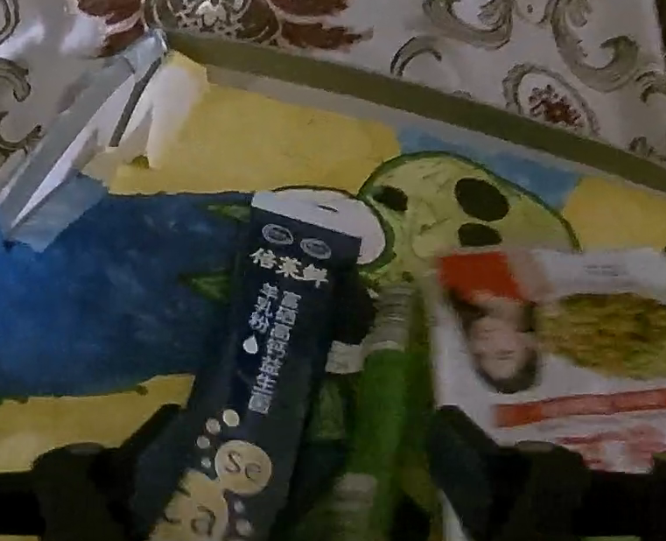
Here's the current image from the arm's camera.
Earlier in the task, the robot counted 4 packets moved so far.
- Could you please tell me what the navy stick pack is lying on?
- It is lying on a colourful painted picture.
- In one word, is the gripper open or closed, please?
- Open.
- How far away does the dark navy sachet near x=269, y=347 sit from the point where this was shot?
- approx. 21 centimetres
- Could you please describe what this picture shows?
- A robot's dark gripper is above a navy stick pack, a green stick-shaped item and a red-and-white printed packet, which lie on a colourful cartoon-like painting over a patterned cloth.
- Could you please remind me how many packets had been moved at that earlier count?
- The earlier count was 4 packets.
